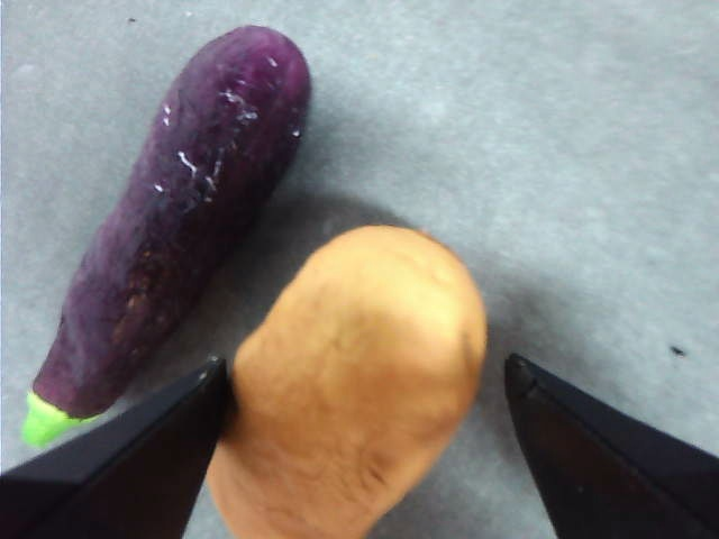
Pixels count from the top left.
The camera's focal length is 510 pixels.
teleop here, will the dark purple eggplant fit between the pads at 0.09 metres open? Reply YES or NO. YES
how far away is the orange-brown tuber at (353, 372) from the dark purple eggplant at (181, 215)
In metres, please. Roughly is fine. 0.09
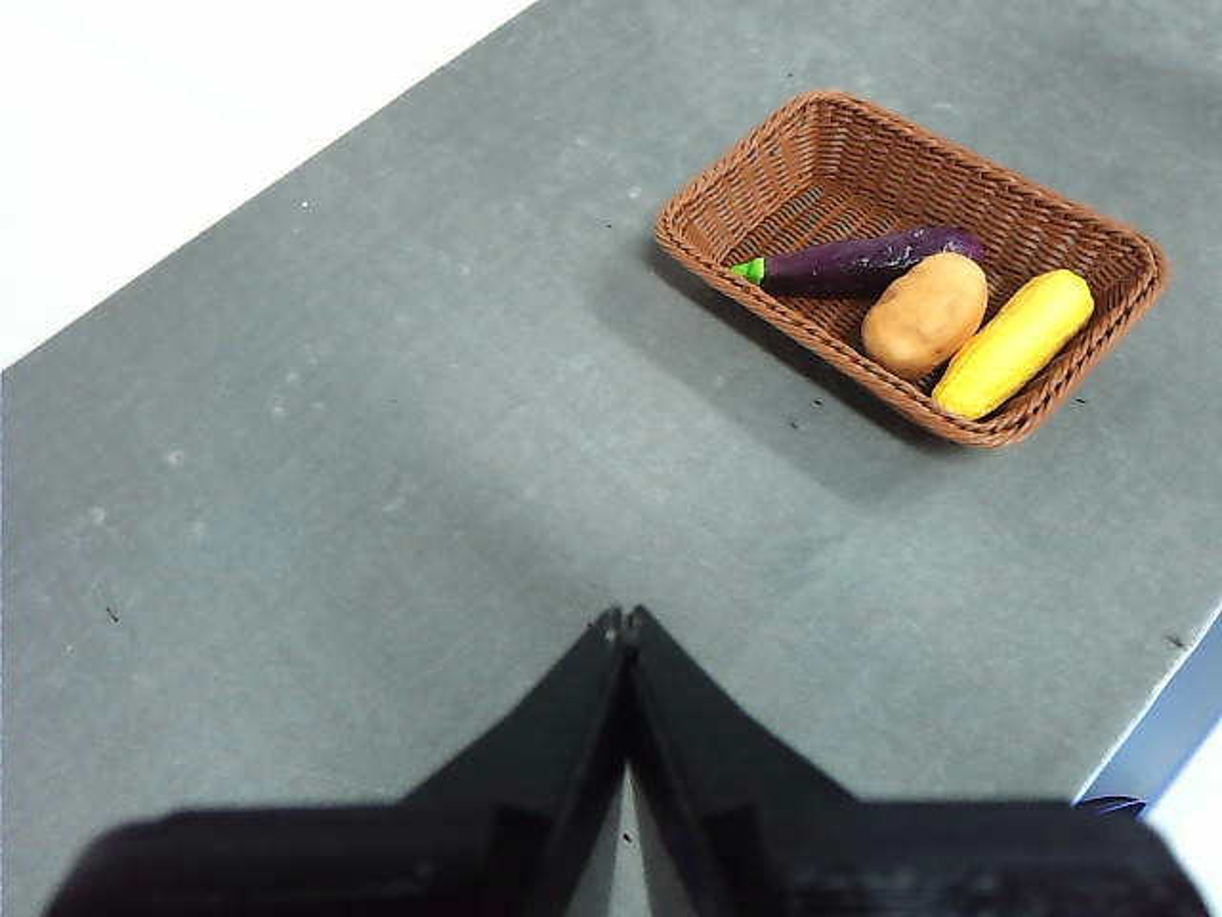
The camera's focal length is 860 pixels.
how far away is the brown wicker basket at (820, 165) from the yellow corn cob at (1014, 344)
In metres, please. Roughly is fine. 0.25
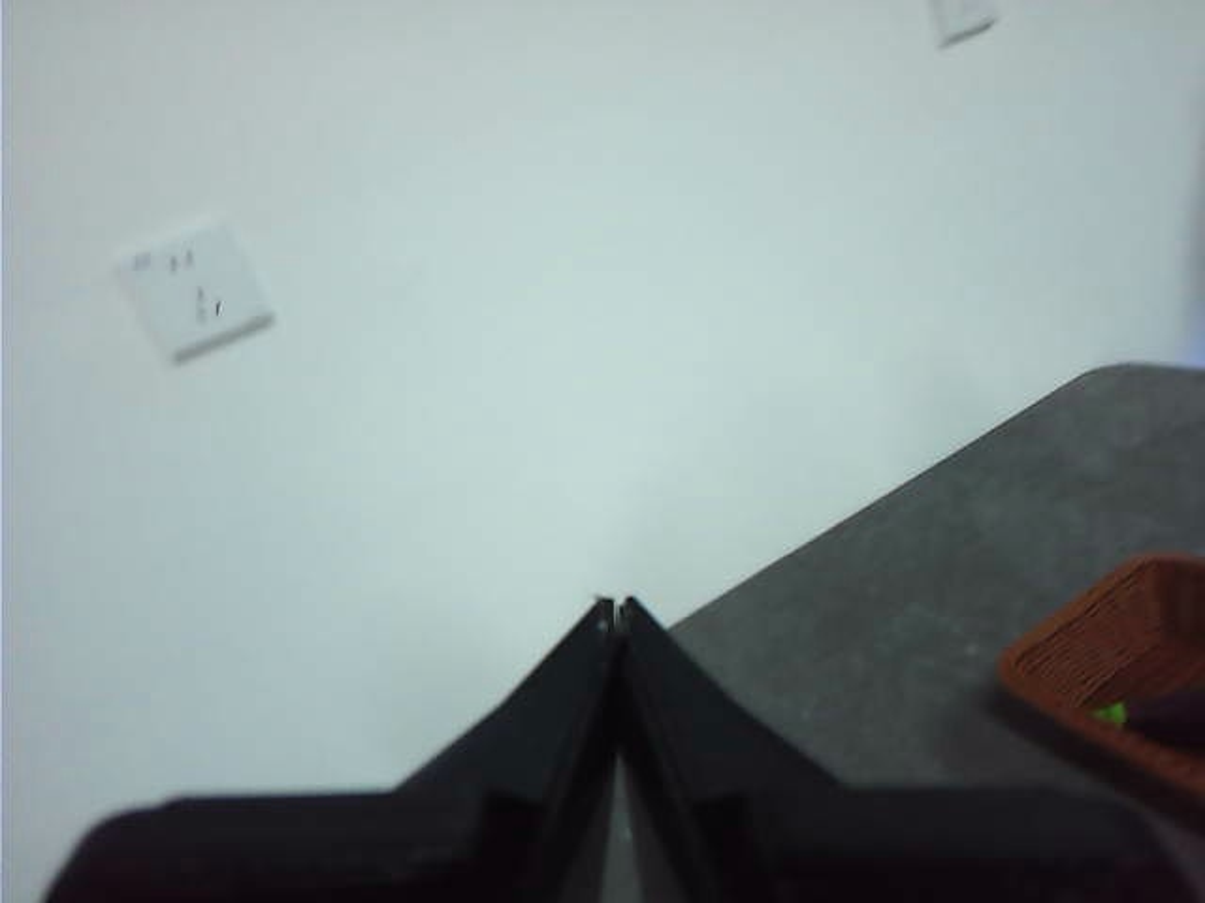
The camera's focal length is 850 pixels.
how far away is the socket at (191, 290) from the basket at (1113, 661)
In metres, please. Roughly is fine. 0.79
